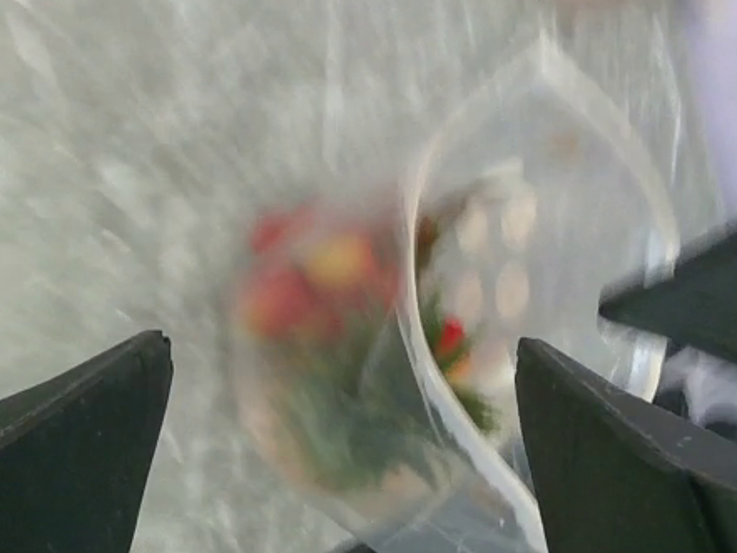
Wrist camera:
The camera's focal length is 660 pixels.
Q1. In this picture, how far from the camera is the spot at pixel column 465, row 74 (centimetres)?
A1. 52.3 cm from the camera.

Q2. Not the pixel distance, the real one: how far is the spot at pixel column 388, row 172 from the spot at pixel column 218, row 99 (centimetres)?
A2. Estimated: 13.5 cm.

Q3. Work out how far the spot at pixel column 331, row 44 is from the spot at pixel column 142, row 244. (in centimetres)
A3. 19.5 cm

